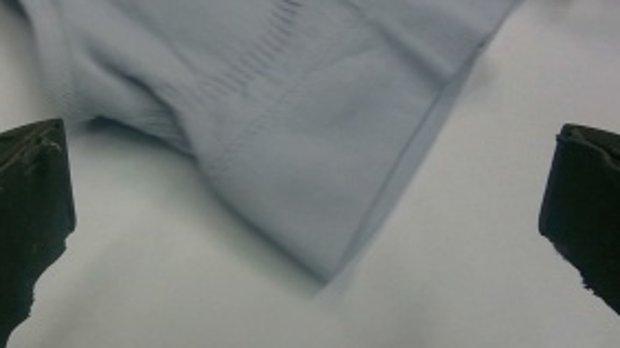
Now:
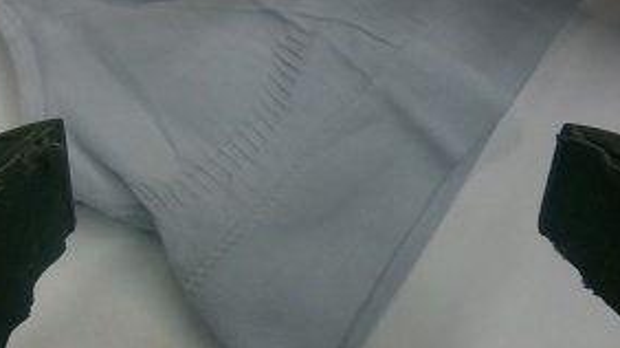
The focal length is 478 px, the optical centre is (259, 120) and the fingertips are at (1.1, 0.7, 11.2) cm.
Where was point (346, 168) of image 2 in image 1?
[349, 83]
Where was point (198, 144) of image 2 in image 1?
[213, 61]
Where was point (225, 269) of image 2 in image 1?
[250, 154]
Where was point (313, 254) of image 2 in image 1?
[328, 150]
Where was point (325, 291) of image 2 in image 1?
[343, 180]
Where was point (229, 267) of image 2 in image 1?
[254, 152]
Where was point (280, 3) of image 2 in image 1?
out of view
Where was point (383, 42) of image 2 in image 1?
out of view
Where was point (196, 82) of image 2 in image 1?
[205, 13]
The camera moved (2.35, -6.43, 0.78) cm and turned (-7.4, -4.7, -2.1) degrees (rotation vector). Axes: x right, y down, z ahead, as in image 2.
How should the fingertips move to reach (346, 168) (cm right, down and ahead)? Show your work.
Match in image 1: (349, 83)
Lens distortion: small
Corrected for the turn = (349, 83) rotated by (7.4, 4.7, 2.1) degrees = (395, 23)
Shift in y = 23 - 168 = -145 px
Pixels from centre = 23 - 120 = -97 px
Depth = (focal length * move down - pixels from centre * move ahead) / shift = (478 * (-6.43) - (-97) * 0.78) / (-145) = (-3073.54 - (-75.66)) / (-145) = -2997.88 / (-145) = 20.7 cm
Right of the camera = (x - centre x) * depth / focal length = (346 - 259) * 20.7 / 478 = 3.8 cm
Down from the camera = (y - centre y) * depth / focal length = (168 - 120) * 20.7 / 478 = 2.1 cm
Offset = (right, down, depth) - fingertips = (3.8, 2.1, 20.7) - (1.1, 0.7, 11.2) = (2.7, 1.4, 9.5) cm
Between the fingers? no
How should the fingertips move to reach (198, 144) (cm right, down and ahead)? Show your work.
Match in image 1: (213, 61)
Lens distortion: small
Corrected for the turn = (213, 61) rotated by (7.4, 4.7, 2.1) degrees = (255, -4)
Shift in y = -4 - 144 = -148 px
Pixels from centre = -4 - 120 = -124 px
Depth = (focal length * move down - pixels from centre * move ahead) / shift = (478 * (-6.43) - (-124) * 0.78) / (-148) = (-3073.54 - (-96.72)) / (-148) = -2976.82 / (-148) = 20.1 cm
Right of the camera = (x - centre x) * depth / focal length = (198 - 259) * 20.1 / 478 = -2.6 cm
Down from the camera = (y - centre y) * depth / focal length = (144 - 120) * 20.1 / 478 = 1.0 cm
Offset = (right, down, depth) - fingertips = (-2.6, 1.0, 20.1) - (1.1, 0.7, 11.2) = (-3.7, 0.3, 8.9) cm
Between the fingers? no
